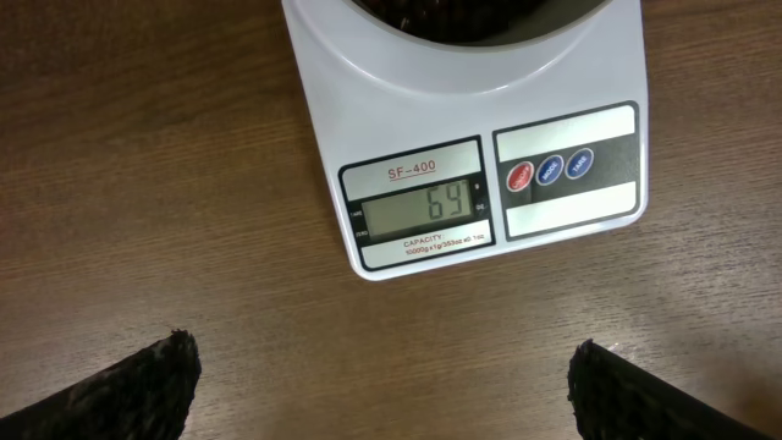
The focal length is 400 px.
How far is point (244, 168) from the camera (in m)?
0.21
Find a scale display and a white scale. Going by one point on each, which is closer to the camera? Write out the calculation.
Scale display: at (422, 212), depth ≈ 19.4 cm
White scale: at (367, 73), depth ≈ 17.1 cm
Comparison: 17.1 < 19.4
Closer to the camera: white scale
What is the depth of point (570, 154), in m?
0.19
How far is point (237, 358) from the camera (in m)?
0.23
